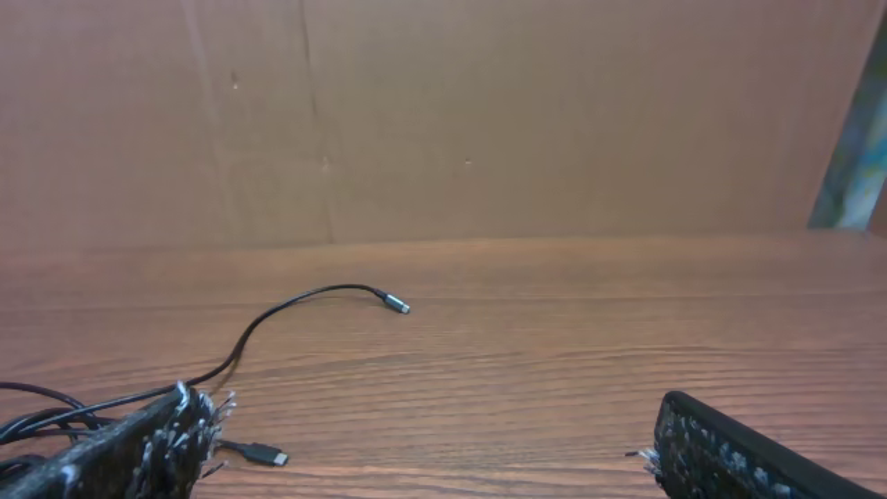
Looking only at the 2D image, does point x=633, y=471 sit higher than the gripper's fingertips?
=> no
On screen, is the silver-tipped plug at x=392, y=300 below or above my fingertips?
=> above
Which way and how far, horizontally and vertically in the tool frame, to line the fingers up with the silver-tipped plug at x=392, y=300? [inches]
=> left by 2.0, down by 7.0
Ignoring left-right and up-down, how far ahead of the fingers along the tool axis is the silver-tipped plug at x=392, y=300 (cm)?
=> 33.8
